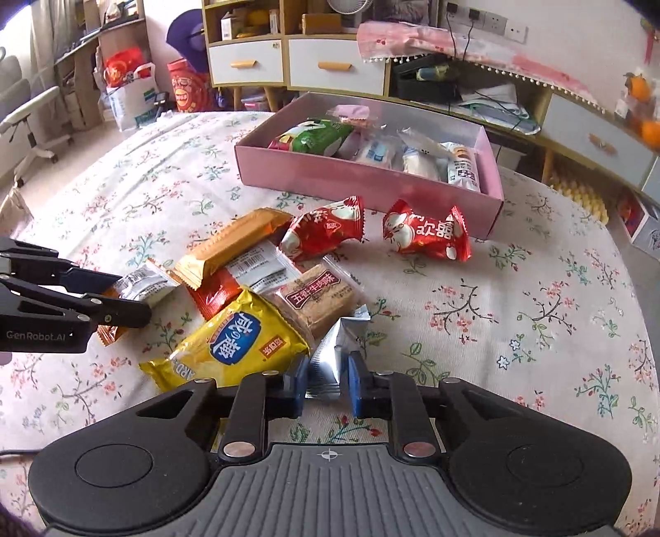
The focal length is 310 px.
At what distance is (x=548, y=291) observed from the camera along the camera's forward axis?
0.21 m

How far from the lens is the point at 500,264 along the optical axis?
23.2 centimetres

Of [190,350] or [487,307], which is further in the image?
[487,307]

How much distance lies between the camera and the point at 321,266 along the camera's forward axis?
20.2cm

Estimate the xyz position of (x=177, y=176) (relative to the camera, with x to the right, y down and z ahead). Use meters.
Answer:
(-0.178, -0.127, 0.313)

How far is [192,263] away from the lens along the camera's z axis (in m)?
0.21

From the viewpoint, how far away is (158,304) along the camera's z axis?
0.652ft

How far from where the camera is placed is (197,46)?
37.48 inches

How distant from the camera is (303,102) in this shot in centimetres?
36.5

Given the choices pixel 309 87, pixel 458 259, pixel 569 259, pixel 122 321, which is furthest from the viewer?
pixel 309 87

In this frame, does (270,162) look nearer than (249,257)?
No

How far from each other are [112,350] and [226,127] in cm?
35.8

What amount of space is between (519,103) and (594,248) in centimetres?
84.0

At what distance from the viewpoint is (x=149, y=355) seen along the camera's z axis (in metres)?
0.17

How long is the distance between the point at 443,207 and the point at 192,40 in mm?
1410

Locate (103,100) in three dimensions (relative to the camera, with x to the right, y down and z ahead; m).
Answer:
(-1.427, -1.160, 1.272)

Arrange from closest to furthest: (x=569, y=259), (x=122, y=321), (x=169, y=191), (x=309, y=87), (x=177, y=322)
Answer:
(x=122, y=321) → (x=177, y=322) → (x=569, y=259) → (x=169, y=191) → (x=309, y=87)

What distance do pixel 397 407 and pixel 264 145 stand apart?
0.31 meters

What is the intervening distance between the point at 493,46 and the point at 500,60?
0.231 feet

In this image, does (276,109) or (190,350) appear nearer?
(190,350)

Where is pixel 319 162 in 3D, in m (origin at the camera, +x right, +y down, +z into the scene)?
(-0.009, -0.104, 0.249)

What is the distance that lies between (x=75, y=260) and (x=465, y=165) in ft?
1.35

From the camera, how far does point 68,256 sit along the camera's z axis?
235 millimetres
